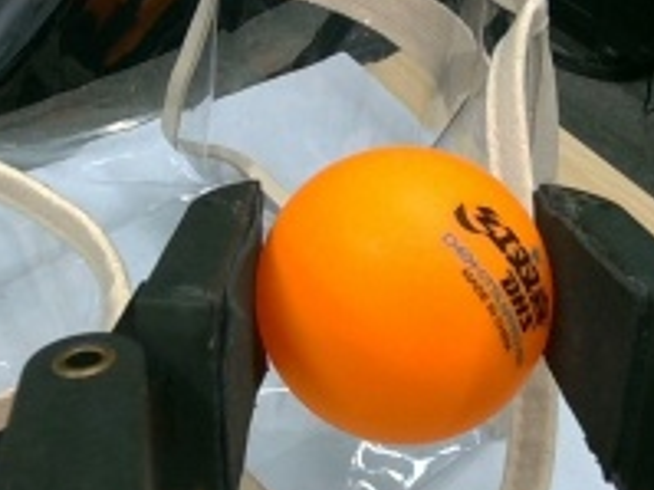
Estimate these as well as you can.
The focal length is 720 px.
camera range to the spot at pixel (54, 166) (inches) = 15.8
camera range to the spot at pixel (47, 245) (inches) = 14.9
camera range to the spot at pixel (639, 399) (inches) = 2.8
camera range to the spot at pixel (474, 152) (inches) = 6.9
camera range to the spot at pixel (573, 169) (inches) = 18.4
